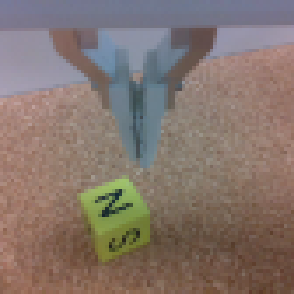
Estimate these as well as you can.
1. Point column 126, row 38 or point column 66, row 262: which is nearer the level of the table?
point column 66, row 262
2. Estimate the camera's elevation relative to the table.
223 mm
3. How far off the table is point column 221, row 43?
17 mm
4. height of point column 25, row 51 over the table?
41 mm
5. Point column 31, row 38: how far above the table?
53 mm
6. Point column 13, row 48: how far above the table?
44 mm
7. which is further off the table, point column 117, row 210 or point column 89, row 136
point column 117, row 210
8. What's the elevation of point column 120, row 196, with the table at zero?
38 mm
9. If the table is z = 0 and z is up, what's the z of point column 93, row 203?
37 mm
